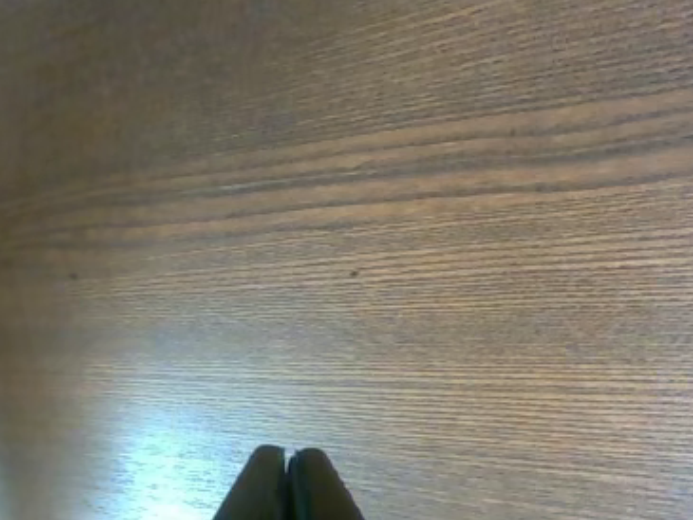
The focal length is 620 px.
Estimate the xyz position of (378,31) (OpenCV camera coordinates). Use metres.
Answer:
(0.012, -0.090, 0.242)

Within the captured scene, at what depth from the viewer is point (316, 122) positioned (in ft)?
0.845

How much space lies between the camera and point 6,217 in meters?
0.348

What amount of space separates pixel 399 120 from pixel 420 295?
0.069 m

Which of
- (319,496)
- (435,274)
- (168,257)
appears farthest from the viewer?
(168,257)

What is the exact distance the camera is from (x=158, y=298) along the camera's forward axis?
306 mm

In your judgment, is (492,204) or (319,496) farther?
(492,204)

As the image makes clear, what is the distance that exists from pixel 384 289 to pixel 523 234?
0.058m

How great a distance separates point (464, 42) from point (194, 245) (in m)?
0.151

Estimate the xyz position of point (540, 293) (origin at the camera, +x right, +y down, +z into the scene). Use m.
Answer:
(0.069, 0.012, 0.230)

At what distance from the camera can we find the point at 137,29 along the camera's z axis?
290mm

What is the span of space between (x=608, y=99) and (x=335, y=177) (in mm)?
104

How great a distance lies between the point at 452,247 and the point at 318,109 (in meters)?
0.080

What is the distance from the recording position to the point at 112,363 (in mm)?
325

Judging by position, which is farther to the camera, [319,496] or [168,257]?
[168,257]

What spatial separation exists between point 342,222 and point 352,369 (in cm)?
6.2

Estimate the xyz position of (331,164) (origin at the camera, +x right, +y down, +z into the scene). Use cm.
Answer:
(-0.7, -4.0, 25.7)

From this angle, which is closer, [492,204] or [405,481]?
[492,204]

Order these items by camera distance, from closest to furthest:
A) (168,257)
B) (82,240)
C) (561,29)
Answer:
1. (561,29)
2. (168,257)
3. (82,240)

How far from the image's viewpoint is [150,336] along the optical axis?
1.021ft

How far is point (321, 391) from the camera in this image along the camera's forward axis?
27.3 centimetres

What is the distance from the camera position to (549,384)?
233 millimetres

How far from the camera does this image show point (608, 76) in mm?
212
